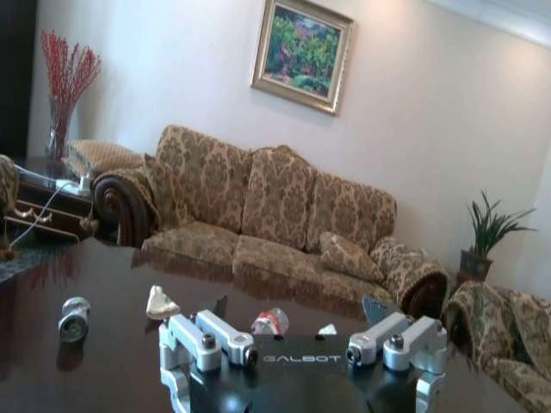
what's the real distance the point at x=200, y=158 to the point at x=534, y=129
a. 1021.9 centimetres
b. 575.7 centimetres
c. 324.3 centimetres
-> c
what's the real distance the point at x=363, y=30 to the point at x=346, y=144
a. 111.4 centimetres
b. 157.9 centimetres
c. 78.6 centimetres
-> c
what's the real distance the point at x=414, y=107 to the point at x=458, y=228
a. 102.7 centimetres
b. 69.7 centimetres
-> a
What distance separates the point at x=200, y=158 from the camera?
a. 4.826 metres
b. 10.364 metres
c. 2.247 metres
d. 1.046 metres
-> c
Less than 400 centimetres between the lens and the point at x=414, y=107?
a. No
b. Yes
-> b
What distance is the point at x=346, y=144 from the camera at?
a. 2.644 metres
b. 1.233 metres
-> a
